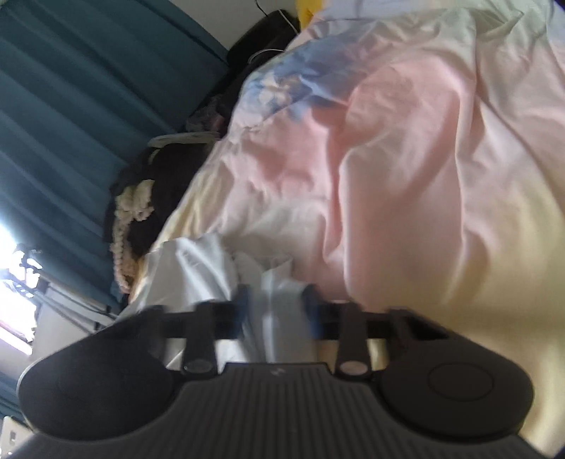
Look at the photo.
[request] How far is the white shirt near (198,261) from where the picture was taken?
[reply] It's about 21.0 cm away.
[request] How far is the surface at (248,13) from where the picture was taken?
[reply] It's about 108.3 cm away.
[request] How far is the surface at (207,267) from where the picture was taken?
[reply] It's about 19.8 cm away.
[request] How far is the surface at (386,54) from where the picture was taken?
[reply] It's about 24.2 cm away.
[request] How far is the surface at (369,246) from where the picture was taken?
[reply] It's about 15.5 cm away.
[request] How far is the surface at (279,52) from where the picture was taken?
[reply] It's about 86.6 cm away.
